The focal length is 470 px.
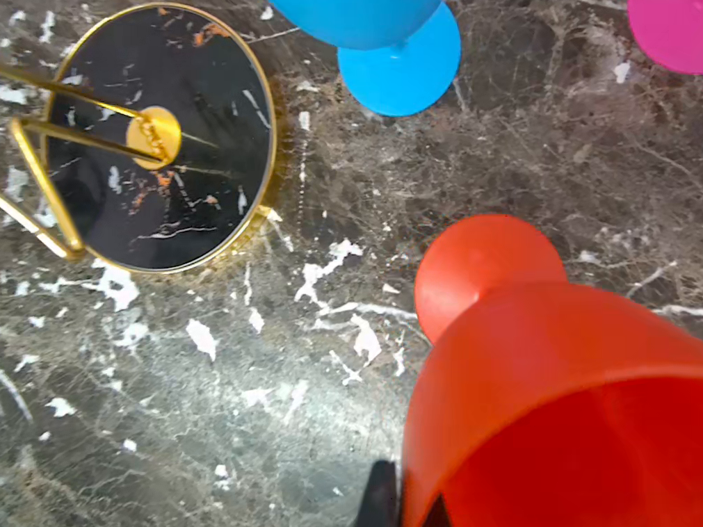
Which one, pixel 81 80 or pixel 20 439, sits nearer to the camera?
pixel 81 80

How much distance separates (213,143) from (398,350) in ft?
0.529

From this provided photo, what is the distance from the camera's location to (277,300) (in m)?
0.302

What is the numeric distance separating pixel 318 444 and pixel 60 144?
0.240 meters

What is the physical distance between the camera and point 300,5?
0.444 ft

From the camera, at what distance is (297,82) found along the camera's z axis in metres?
0.290

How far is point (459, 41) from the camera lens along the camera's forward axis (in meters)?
0.264

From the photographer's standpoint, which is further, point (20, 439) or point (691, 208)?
point (20, 439)

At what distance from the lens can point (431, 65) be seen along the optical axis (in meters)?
0.267

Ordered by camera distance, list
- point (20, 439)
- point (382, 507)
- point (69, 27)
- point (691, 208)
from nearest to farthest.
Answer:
point (382, 507), point (691, 208), point (69, 27), point (20, 439)

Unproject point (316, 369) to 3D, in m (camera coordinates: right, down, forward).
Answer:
(-0.020, 0.060, 0.298)

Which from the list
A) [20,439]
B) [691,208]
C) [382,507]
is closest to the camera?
[382,507]

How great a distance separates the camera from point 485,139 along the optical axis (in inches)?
10.43

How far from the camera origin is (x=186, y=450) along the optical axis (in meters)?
0.323

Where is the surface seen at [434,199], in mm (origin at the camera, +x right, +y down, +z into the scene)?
(51, -36, 274)

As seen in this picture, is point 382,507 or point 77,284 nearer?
point 382,507

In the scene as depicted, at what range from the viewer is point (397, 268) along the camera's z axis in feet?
0.927

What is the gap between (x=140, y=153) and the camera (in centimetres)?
27.0

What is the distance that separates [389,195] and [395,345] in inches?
3.35

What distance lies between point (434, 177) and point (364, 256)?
6.2cm

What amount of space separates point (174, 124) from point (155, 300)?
10.8 cm

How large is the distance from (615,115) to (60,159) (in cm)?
33.9

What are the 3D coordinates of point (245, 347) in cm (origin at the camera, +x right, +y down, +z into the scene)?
(-6.5, 4.8, 30.9)
